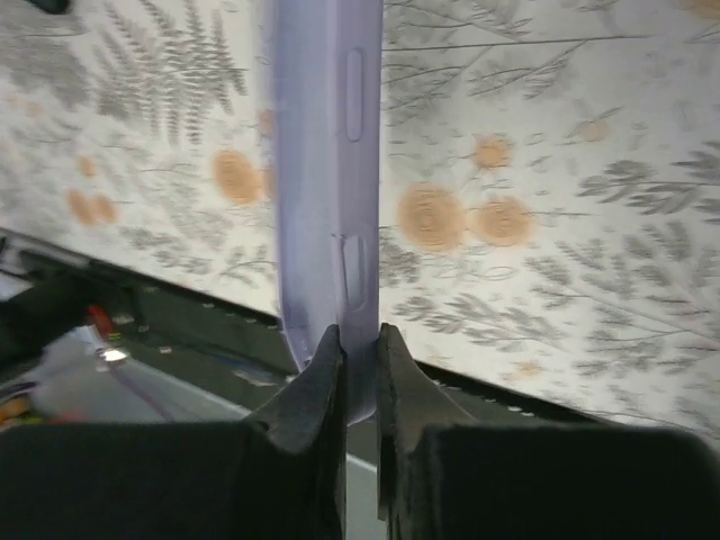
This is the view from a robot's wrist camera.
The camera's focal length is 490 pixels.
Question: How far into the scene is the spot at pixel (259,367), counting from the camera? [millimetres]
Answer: 437 millimetres

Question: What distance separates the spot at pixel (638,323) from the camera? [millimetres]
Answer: 249 millimetres

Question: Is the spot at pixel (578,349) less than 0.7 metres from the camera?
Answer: Yes

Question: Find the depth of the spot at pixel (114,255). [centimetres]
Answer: 47.3 centimetres

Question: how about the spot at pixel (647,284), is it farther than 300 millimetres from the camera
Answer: No

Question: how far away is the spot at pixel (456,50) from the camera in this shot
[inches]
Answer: 9.0 inches

